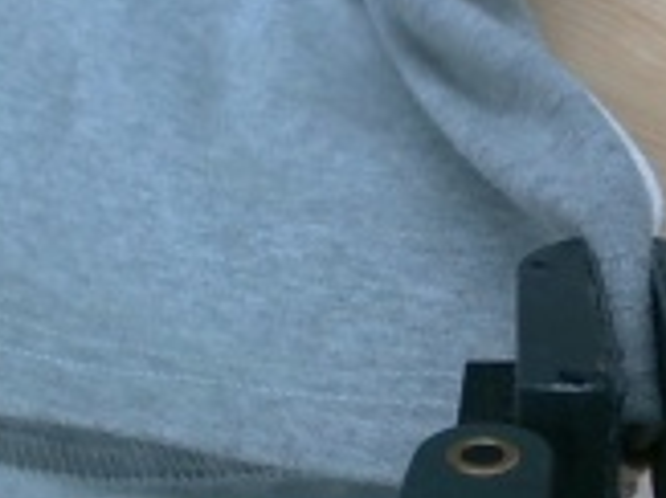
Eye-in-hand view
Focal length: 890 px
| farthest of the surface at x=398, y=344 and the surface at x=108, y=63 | the surface at x=108, y=63 |
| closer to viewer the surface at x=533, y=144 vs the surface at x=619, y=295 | the surface at x=619, y=295 |
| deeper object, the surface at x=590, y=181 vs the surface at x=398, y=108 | the surface at x=398, y=108 |
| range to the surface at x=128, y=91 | 20.7 centimeters |
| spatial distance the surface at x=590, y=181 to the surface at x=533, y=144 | 1.7 centimeters |
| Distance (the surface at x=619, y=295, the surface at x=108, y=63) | 14.2 centimeters |
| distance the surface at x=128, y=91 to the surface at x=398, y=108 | 6.1 centimeters |
